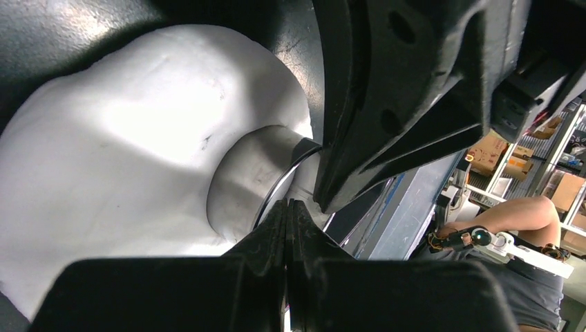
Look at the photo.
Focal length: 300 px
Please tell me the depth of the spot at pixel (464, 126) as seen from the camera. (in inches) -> About 4.3 inches from the camera.
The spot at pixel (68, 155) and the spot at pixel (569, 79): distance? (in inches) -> Looks like 5.4 inches.
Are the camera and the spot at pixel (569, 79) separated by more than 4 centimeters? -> Yes.
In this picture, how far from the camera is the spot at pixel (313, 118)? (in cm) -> I'd estimate 18.0 centimeters.
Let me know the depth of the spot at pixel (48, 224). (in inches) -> 3.2 inches or so.
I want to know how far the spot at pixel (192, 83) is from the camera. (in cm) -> Its depth is about 9.4 centimeters.
